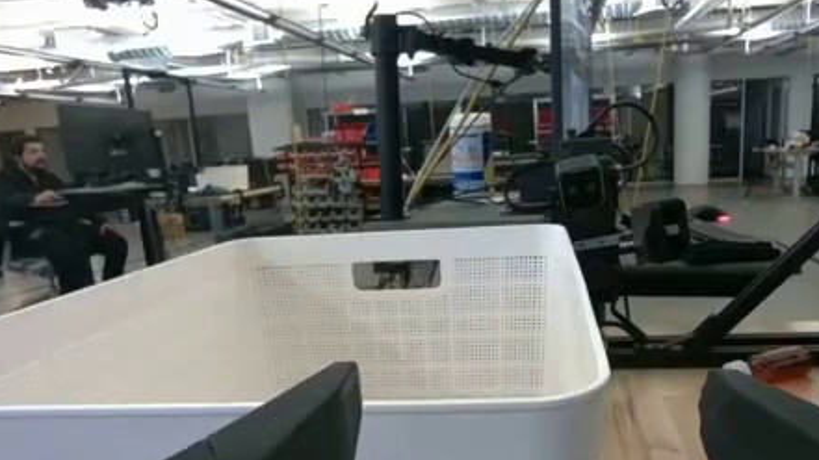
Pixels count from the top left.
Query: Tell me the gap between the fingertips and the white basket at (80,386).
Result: About 12.7 inches straight-line.
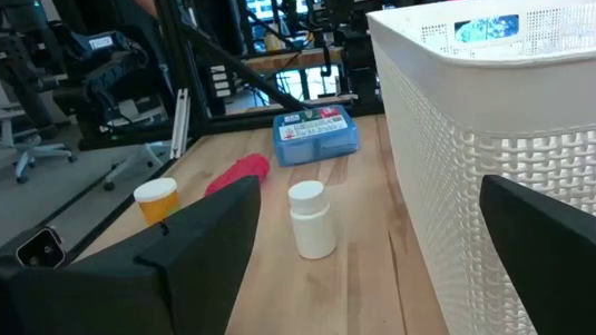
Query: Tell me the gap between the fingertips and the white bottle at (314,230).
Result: About 10.3 inches straight-line.
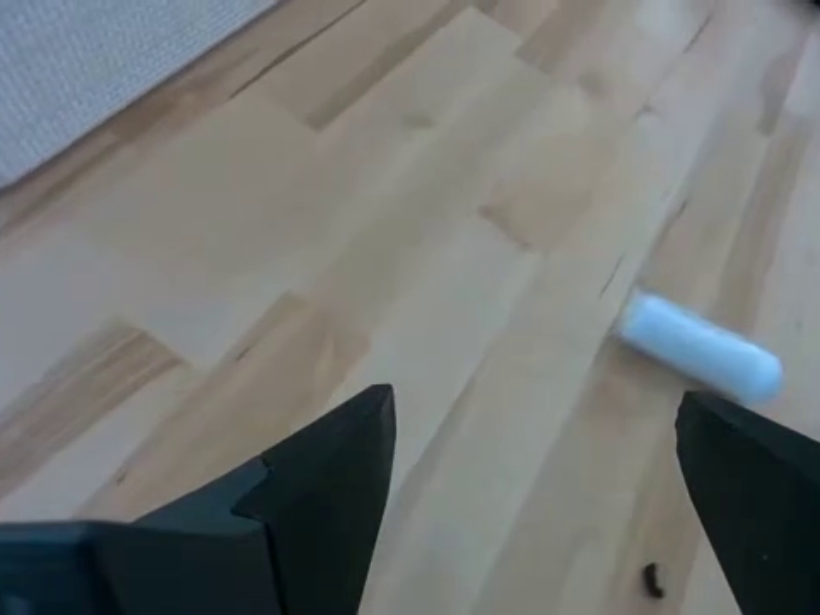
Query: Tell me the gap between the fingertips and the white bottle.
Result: About 6.5 inches straight-line.
